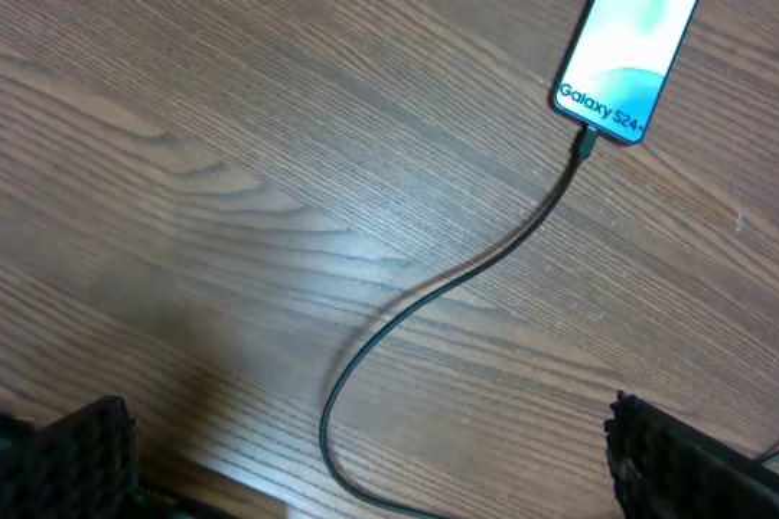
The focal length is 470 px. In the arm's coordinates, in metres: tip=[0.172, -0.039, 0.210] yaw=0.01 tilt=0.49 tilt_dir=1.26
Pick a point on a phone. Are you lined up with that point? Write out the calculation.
Phone: at (632, 35)
Spot straight below the gripper: (301, 313)
Error right in the picture ≈ 0.236 m
Error up in the picture ≈ 0.201 m
Picture right, in the arm's axes = (cos(yaw), sin(yaw)) = (cos(0.01), sin(0.01)) = (1.000, 0.010)
Picture up, in the arm's axes = (-sin(yaw), cos(yaw)) = (-0.010, 1.000)
Move = error right * picture right + error up * picture up = 0.236 * (1.000, 0.010) + 0.201 * (-0.010, 1.000) = (0.234, 0.203) m
Goal = tip + move = (0.172, -0.039) + (0.234, 0.203) = (0.406, 0.164) m
Distance to move = sqrt(0.234^2 + 0.203^2) = 0.310 m
Lined up (within 0.02 m)? 0.310 >= 0.02, so no
